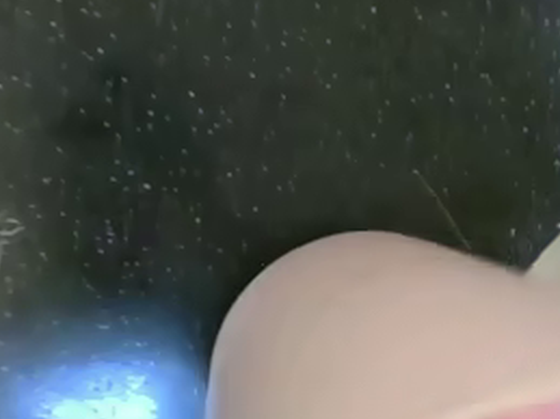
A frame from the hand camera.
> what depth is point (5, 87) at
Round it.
13 cm
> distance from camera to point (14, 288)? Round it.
13 cm
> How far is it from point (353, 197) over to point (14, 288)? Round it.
7 cm
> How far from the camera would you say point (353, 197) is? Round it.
15 cm
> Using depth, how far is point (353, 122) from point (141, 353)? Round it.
6 cm
